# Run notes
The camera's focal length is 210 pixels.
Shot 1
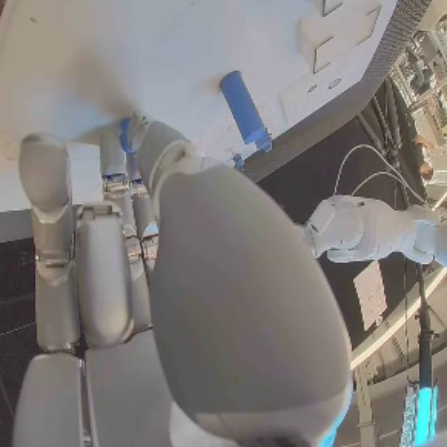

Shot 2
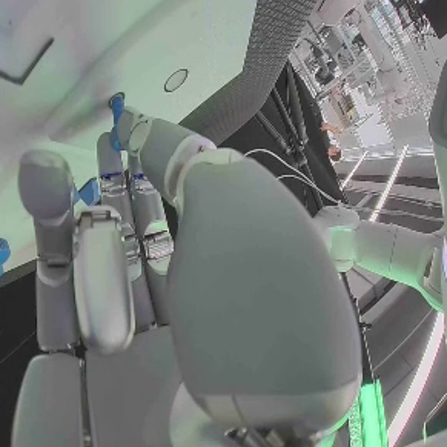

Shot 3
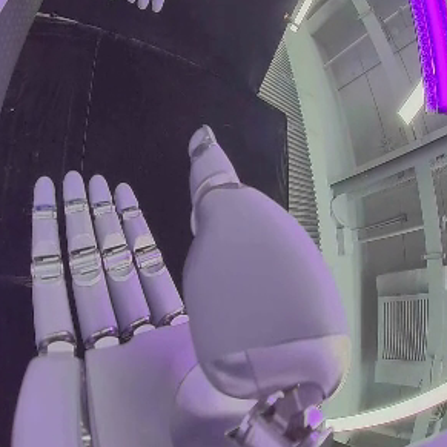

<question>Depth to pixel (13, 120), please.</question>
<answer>approximately 434 millimetres</answer>
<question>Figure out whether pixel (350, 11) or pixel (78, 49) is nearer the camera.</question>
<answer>pixel (78, 49)</answer>
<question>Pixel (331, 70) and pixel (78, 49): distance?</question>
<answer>approximately 2957 millimetres</answer>
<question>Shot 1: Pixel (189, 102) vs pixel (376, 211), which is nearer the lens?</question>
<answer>pixel (189, 102)</answer>
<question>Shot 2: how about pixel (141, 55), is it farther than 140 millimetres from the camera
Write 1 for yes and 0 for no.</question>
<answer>0</answer>
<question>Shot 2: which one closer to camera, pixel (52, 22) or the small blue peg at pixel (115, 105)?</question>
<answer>pixel (52, 22)</answer>
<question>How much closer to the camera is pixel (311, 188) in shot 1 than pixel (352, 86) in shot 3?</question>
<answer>1399 millimetres</answer>
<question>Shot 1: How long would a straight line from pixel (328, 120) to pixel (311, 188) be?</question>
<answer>approximately 342 millimetres</answer>
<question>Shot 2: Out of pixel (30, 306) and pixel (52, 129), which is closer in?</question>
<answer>pixel (52, 129)</answer>
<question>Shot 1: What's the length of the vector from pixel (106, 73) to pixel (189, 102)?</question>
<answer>approximately 75 millimetres</answer>
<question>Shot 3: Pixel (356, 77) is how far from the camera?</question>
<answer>approximately 2102 millimetres</answer>
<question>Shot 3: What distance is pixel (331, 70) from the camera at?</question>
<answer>approximately 2354 millimetres</answer>
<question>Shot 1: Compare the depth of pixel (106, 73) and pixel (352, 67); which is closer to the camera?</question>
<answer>pixel (106, 73)</answer>
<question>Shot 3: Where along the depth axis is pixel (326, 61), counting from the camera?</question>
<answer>approximately 2335 millimetres</answer>
